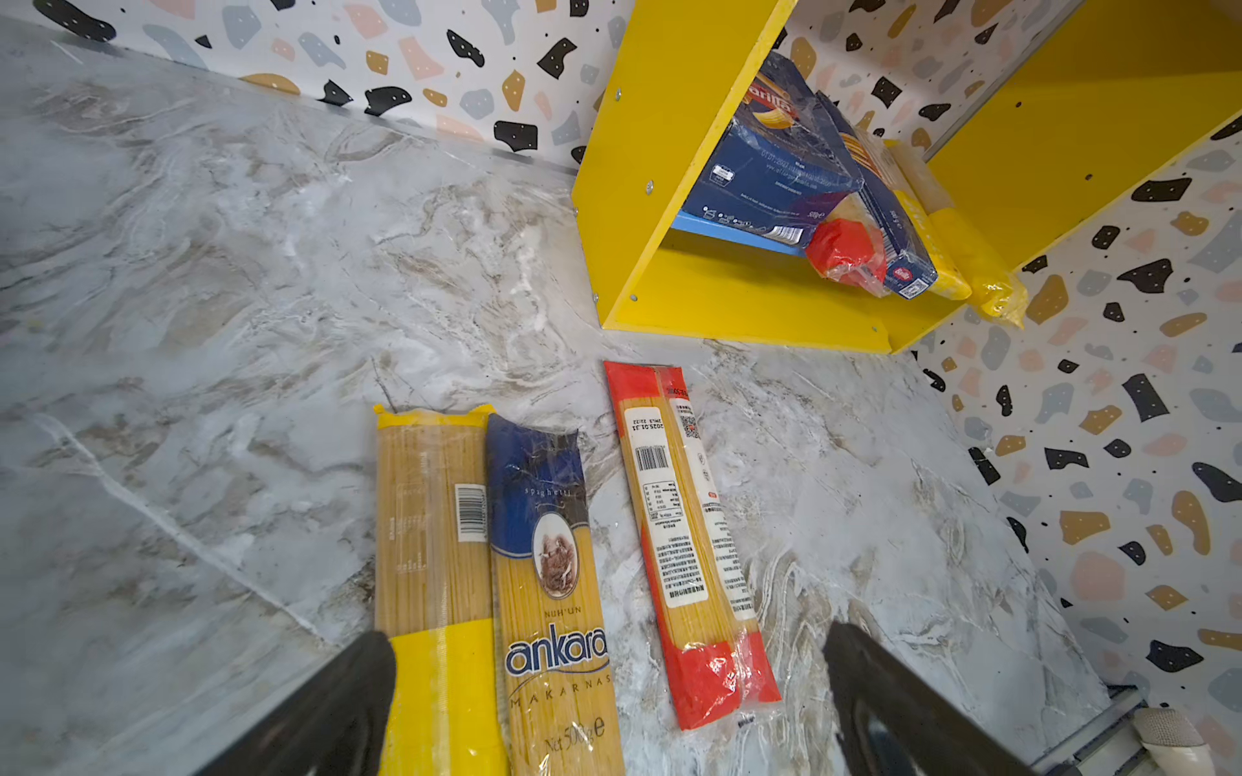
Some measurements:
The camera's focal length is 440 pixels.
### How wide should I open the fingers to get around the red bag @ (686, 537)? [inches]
About 3.0 inches.

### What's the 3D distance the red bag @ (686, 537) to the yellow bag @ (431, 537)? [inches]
About 7.8 inches.

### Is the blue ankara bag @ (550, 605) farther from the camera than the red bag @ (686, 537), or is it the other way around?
The red bag.

